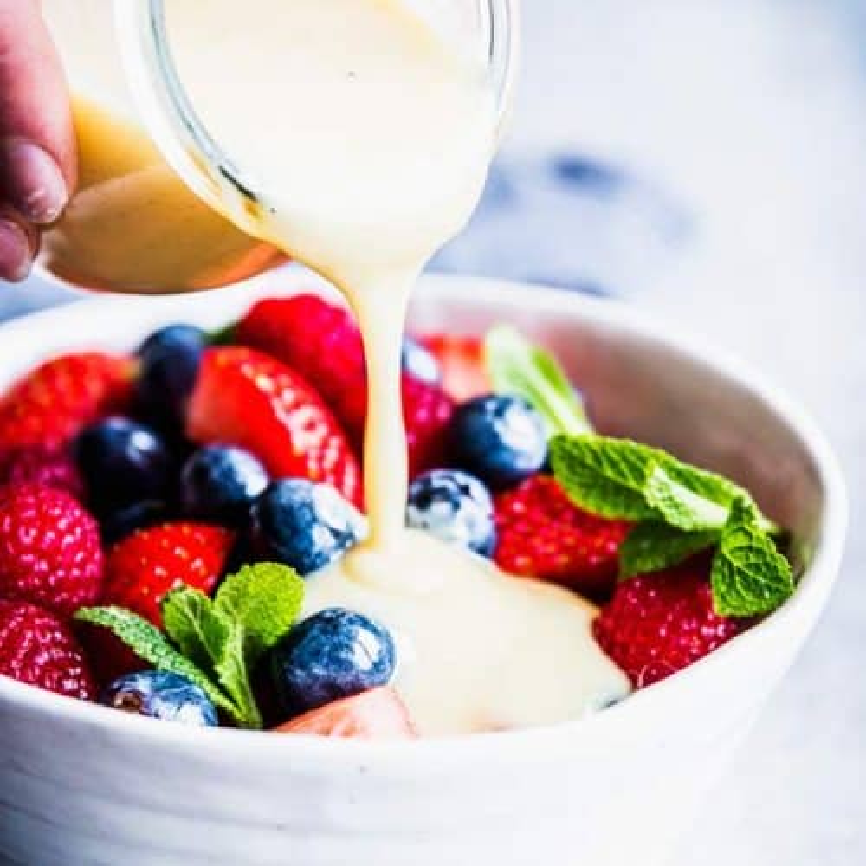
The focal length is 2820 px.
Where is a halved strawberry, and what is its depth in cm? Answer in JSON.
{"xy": [271, 418], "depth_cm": 39.8}
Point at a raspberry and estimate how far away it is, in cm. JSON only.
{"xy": [662, 622], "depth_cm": 36.7}
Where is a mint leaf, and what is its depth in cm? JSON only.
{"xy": [153, 648], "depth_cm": 34.6}
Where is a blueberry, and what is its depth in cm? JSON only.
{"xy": [331, 660], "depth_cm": 34.5}
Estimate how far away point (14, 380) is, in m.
0.42
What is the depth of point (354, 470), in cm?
40.1
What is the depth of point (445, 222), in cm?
36.7
